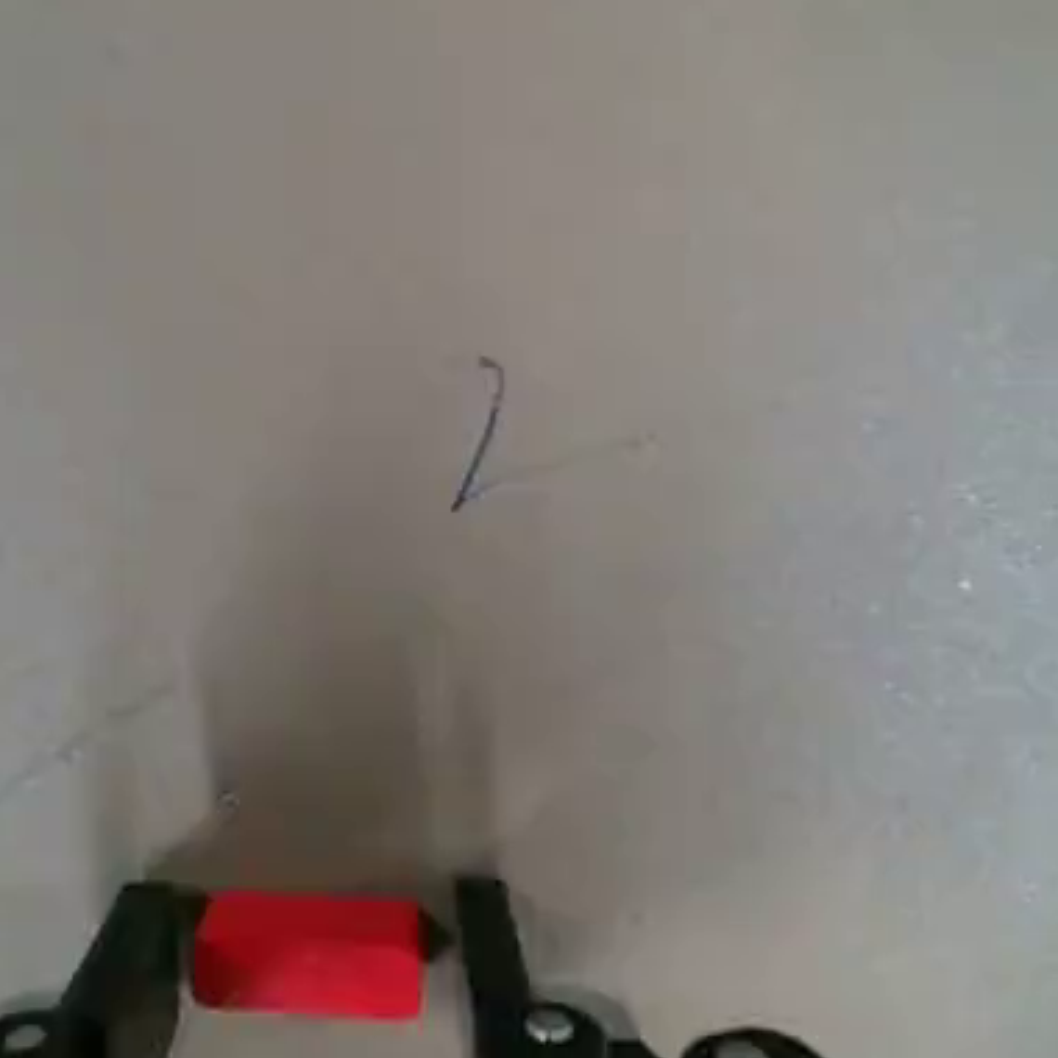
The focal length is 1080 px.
Please work out how wide the red block located at 327,956 is. Report lengths in inches. Close to 0.6 inches.
The red block located at 327,956 length in inches? It measures roughly 1.2 inches.
